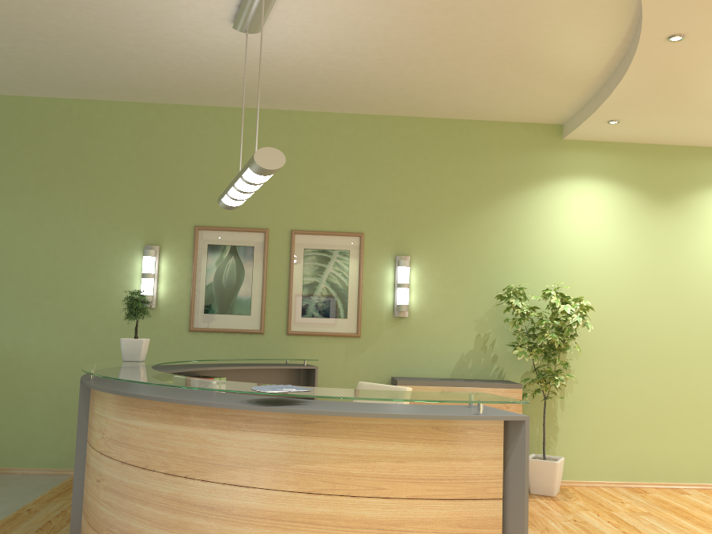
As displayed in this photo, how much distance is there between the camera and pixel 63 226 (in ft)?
21.5

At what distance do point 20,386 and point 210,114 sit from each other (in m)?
3.08

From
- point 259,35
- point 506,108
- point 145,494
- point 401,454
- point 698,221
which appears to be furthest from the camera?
point 698,221

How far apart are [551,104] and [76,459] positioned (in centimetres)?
486

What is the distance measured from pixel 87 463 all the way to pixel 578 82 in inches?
182

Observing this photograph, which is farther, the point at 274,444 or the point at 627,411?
the point at 627,411

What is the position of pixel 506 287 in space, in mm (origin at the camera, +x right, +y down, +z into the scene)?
(1384, 185, 6428)

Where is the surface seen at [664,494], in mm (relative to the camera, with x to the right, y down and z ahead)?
(2828, 2085, 6449)

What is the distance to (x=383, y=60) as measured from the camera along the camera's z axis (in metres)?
5.45

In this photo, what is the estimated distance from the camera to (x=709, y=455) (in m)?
6.76

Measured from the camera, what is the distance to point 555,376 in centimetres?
638

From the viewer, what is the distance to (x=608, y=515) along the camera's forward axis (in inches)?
221

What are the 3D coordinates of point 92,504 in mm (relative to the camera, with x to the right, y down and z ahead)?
(-1383, 1244, 3673)

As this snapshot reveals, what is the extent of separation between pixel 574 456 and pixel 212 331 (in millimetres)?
3622

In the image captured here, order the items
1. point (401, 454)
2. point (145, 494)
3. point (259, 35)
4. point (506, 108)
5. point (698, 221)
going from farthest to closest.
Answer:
point (698, 221) → point (506, 108) → point (259, 35) → point (145, 494) → point (401, 454)

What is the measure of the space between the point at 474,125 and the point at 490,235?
1.10m

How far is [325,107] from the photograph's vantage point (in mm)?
6678

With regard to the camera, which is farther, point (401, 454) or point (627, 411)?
point (627, 411)

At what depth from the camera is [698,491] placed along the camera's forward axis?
21.7 ft

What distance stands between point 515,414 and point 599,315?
4198 millimetres

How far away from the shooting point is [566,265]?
22.4 feet

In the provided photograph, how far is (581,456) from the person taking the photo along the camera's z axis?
6.68 metres

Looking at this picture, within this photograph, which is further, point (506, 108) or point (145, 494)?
point (506, 108)
